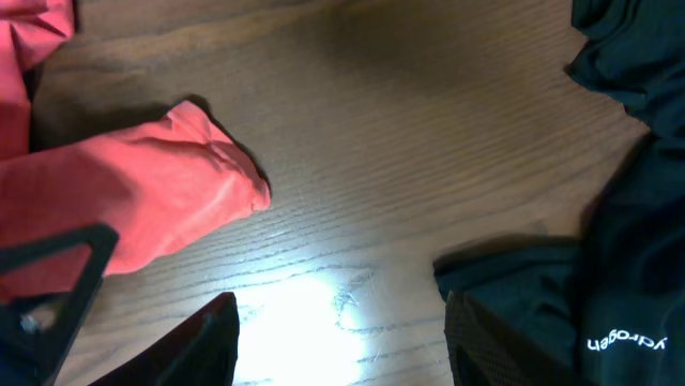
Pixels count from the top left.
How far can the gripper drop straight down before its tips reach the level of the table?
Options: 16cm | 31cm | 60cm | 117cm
16cm
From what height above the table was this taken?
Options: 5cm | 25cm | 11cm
25cm
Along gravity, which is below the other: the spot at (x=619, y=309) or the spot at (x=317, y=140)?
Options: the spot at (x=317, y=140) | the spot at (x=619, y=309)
the spot at (x=317, y=140)
